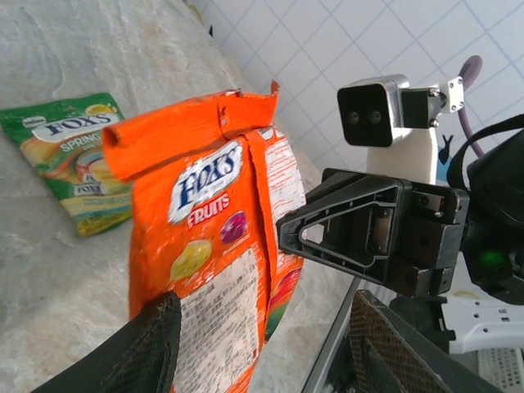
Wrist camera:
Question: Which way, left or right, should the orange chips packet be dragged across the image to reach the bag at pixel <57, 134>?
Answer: left

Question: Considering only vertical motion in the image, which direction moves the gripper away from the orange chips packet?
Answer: down

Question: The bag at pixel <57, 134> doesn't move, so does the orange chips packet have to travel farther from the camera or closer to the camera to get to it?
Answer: farther

